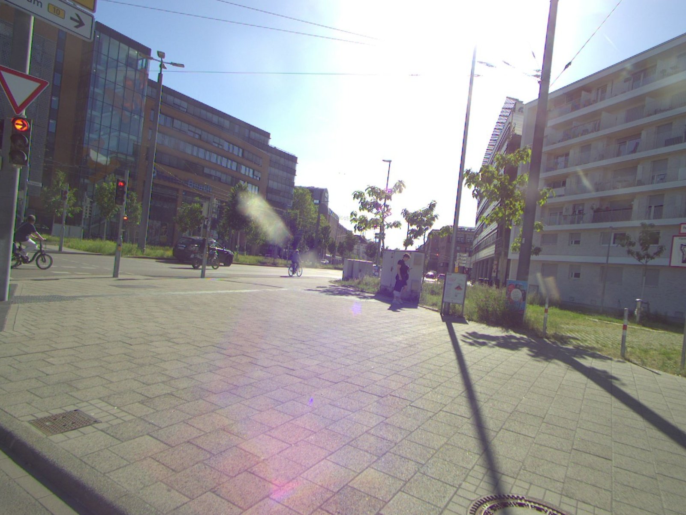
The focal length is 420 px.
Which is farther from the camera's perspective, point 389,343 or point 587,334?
point 587,334

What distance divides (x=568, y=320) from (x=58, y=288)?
16.3 m

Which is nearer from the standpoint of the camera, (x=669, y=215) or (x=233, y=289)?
(x=233, y=289)

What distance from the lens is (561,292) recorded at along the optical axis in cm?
4177

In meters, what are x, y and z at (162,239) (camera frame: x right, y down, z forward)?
(-31.74, -3.07, 76.09)

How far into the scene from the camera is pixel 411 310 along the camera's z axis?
525 inches

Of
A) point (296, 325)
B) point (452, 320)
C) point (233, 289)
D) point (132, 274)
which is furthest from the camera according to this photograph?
point (132, 274)

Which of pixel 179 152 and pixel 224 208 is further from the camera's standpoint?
pixel 179 152

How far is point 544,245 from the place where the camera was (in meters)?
44.2

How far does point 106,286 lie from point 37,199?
200ft

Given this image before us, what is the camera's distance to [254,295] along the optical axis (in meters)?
12.9

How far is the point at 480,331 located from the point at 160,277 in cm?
1236

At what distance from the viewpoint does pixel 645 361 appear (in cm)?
787

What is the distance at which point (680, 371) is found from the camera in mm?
7183

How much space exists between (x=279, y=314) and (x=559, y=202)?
40.9 metres

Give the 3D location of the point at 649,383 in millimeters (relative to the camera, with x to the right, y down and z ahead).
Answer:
(4654, 1834, 6204)

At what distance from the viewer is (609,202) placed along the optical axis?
3786cm

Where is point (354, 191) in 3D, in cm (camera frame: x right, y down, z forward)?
(68, -354, 2385)

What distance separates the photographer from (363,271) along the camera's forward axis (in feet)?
89.7

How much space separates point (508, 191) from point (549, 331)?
538 centimetres

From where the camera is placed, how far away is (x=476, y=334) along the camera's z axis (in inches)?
371

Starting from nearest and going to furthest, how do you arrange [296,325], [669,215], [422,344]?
[422,344] < [296,325] < [669,215]

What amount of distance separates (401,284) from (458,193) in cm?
359
